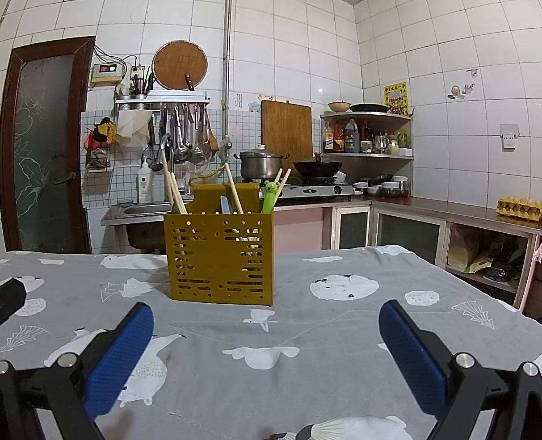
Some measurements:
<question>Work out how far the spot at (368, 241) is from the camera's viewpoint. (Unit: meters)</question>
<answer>approx. 1.711 meters</answer>
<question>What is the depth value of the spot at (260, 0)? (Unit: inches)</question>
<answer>approx. 66.5 inches</answer>
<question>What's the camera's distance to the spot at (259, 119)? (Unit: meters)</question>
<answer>approx. 1.857 meters</answer>
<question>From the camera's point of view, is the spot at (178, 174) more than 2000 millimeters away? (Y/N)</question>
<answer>N</answer>
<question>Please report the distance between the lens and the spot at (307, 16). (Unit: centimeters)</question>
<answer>approx. 190.8 centimeters</answer>
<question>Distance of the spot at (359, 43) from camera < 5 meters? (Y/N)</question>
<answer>Y</answer>
